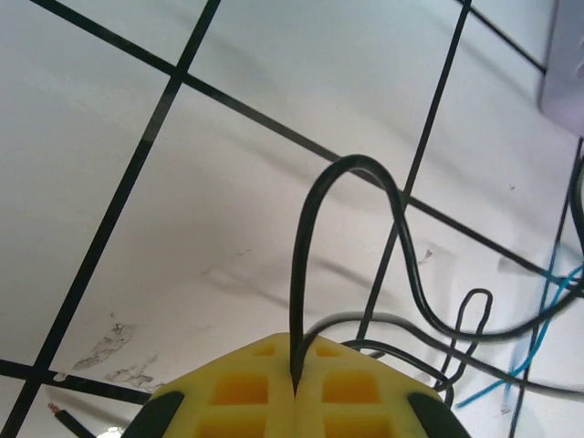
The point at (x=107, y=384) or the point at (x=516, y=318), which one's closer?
point at (x=107, y=384)
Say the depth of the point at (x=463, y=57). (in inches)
6.6
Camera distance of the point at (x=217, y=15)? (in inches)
4.9
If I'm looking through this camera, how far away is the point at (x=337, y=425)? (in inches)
2.3
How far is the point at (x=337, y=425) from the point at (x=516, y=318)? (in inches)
6.2
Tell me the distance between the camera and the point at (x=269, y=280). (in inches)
5.1
